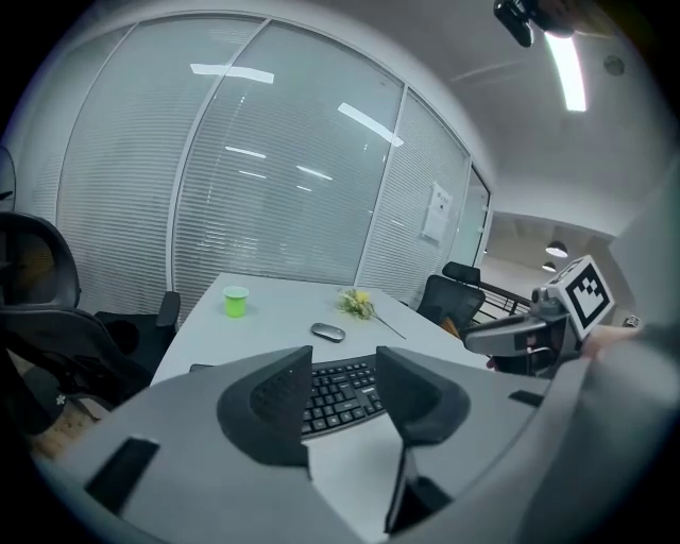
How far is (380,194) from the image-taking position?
932mm

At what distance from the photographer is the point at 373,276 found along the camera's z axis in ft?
3.591

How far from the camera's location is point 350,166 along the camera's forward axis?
80.6cm

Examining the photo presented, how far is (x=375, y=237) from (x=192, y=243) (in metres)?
1.022

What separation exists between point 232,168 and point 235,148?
100mm

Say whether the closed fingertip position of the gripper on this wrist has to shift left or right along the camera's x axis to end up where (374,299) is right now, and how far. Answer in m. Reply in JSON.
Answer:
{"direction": "right", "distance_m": 0.174}

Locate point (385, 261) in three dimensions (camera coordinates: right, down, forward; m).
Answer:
(0.305, -0.062, 1.102)

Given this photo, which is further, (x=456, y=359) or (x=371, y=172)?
(x=371, y=172)

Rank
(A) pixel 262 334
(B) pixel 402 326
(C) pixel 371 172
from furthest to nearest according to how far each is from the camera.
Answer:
1. (C) pixel 371 172
2. (B) pixel 402 326
3. (A) pixel 262 334

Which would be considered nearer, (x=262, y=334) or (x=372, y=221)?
(x=262, y=334)

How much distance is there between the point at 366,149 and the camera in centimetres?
80.8

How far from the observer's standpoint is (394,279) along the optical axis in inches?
46.97

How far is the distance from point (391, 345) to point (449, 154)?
5.412ft

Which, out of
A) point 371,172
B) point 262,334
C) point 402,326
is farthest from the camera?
point 371,172

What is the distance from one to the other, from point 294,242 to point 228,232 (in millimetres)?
333

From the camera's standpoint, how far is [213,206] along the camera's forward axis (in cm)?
59.9

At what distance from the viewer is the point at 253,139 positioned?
57.4 cm

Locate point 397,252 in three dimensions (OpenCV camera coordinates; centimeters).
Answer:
(41.0, -13.5, 112.8)

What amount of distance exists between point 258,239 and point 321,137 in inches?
24.65

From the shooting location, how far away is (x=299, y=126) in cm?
63.4

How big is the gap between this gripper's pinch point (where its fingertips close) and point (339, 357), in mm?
322

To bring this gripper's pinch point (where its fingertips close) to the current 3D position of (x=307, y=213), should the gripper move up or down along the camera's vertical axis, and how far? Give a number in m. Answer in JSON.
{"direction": "up", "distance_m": 0.355}

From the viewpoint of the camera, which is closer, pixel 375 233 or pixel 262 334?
pixel 262 334

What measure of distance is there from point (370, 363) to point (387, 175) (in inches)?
40.50

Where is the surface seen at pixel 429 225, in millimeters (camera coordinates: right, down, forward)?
(728, -373, 1204)

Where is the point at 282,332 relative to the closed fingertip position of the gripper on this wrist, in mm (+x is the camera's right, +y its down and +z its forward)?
(-177, 120, 311)

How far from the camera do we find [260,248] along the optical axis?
752 millimetres
